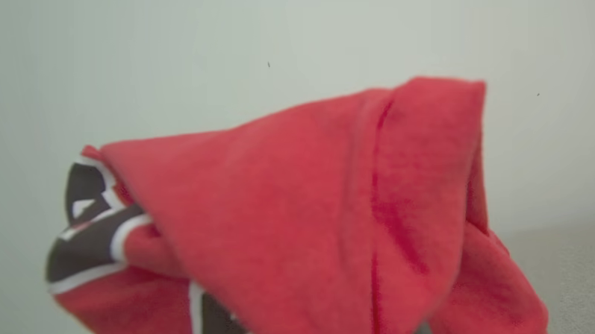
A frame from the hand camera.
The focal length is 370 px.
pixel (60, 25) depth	0.636 m
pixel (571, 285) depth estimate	0.338 m
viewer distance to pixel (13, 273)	0.724 m
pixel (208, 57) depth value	0.659 m
